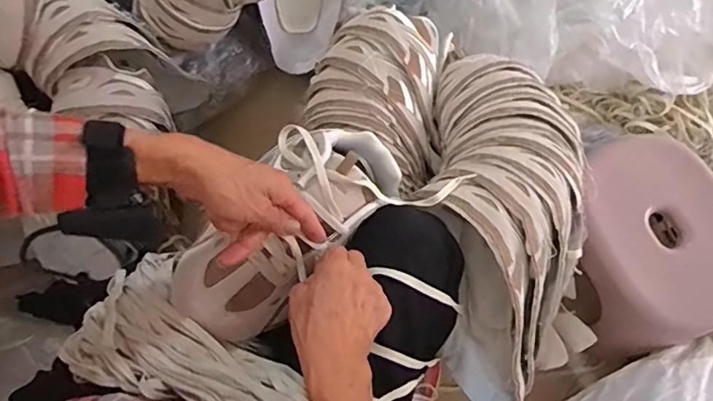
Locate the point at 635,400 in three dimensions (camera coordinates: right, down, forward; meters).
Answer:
(0.357, 0.256, 0.651)

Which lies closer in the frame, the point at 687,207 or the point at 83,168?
the point at 83,168

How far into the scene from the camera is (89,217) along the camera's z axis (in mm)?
391

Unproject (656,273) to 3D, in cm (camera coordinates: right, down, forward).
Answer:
(40.3, 9.7, 68.2)

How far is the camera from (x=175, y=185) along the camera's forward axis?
1.262ft

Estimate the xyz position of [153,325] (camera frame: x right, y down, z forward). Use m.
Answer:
(-0.178, 0.110, 0.446)

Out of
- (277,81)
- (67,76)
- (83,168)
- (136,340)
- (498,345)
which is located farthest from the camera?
(277,81)

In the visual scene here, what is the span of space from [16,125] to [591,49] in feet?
2.538

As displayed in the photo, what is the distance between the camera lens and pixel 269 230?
1.432 ft

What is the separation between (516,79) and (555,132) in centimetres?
9.9

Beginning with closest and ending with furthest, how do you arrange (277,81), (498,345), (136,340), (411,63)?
(136,340), (498,345), (411,63), (277,81)

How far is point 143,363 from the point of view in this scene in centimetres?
43.2

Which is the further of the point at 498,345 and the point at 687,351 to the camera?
the point at 687,351

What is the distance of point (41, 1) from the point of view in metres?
0.661

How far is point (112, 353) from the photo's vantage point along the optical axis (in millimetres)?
438

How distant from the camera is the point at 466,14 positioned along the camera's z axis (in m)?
0.789

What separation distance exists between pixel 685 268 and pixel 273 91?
72.0cm

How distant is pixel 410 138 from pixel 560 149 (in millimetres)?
174

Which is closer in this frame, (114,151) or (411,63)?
(114,151)

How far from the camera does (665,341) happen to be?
0.691 metres

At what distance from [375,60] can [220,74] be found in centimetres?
37.2

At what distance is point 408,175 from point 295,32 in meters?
0.454

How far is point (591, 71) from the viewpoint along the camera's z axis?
81.9cm
